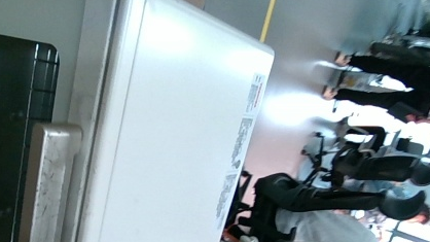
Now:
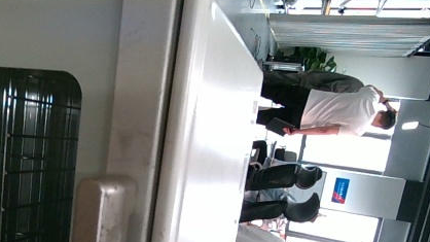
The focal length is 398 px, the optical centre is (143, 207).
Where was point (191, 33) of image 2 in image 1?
[124, 22]
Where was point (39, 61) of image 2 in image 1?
[37, 35]
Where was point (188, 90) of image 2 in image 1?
[120, 65]
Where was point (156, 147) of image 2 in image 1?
[97, 107]
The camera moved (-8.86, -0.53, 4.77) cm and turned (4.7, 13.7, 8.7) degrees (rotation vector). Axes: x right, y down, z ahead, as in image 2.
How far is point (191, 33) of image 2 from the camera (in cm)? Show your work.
Match in image 1: (124, 22)
Lens distortion: small
Corrected for the turn = (124, 22) rotated by (-4.7, -13.7, -8.7) degrees = (2, 65)
Disparity in x = 2 - 191 = -189 px
Pixels from centre = 2 - 143 = -141 px
Depth = (focal length · move right - pixels from centre · move ahead) / disparity = (398 · (-8.86) - (-141) · 4.77) / (-189) = (-3526.28 - (-672.57)) / (-189) = -2853.71 / (-189) = 15.1 cm
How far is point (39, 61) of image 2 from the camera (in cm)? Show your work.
Match in image 1: (37, 35)
Lens distortion: small
Corrected for the turn = (37, 35) rotated by (-4.7, -13.7, -8.7) degrees = (-94, 83)
Disparity in x = -94 - 39 = -133 px
Pixels from centre = -94 - 143 = -237 px
Depth = (focal length · move right - pixels from centre · move ahead) / disparity = (398 · (-8.86) - (-237) · 4.77) / (-133) = (-3526.28 - (-1130.49)) / (-133) = -2395.79 / (-133) = 18.0 cm
